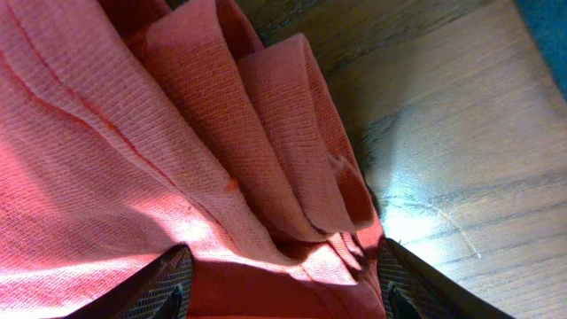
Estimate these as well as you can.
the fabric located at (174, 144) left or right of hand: left
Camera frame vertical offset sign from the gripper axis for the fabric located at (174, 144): up
